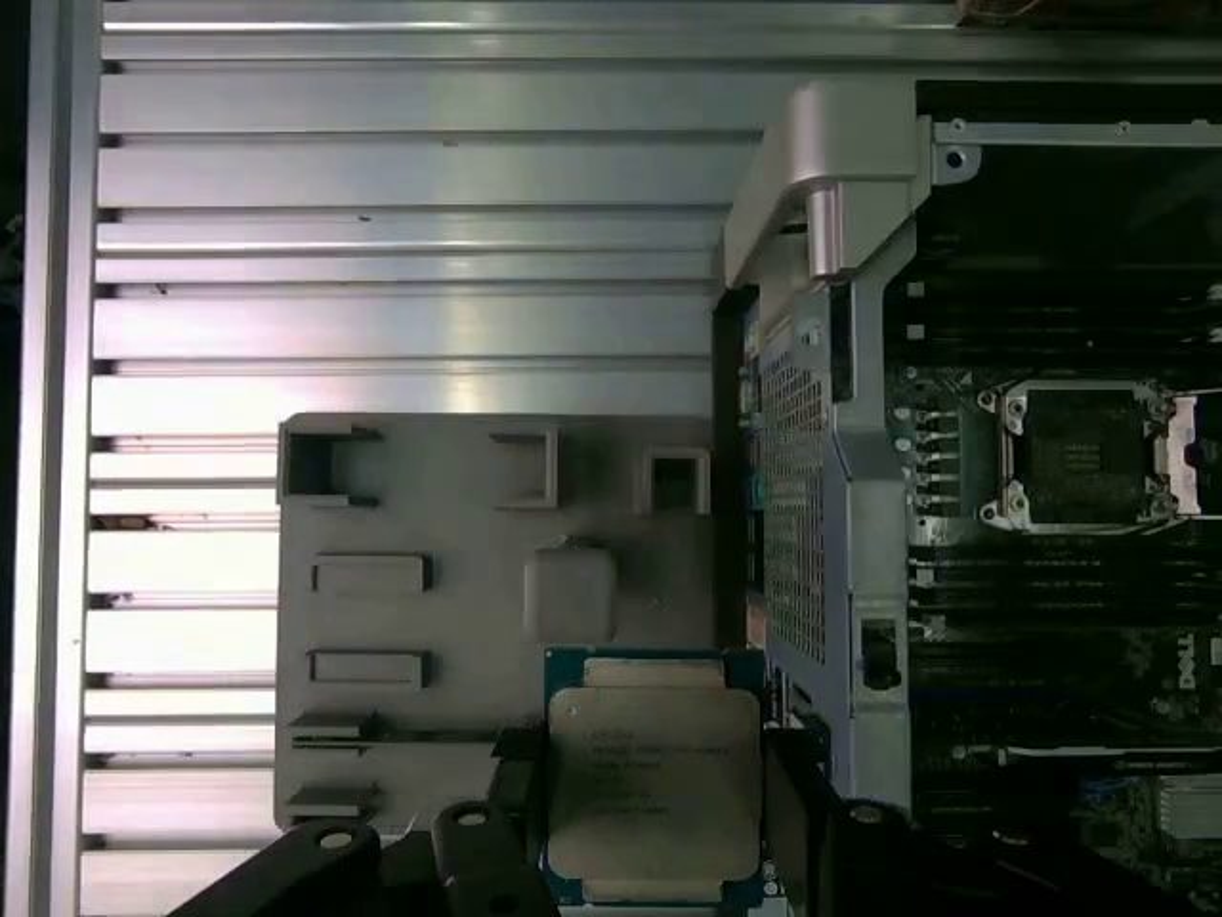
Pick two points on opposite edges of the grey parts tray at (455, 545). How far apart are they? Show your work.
True size ≈ 21.5 cm
Opposite edges: (279, 622), (714, 626)
Size in the image = √((714 - 279)² + (626 - 622)²) = 435 px
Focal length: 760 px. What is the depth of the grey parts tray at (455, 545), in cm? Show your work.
Depth = focal length · true size / size in the image = 760 · 21.5 / 435 = 37.6 cm
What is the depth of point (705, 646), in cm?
37.3
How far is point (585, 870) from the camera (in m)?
0.146
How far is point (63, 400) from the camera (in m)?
0.383
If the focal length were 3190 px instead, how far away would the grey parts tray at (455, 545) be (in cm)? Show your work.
Depth = focal length · true size / size in the image = 3190 · 21.5 / 435 = 157.7 cm
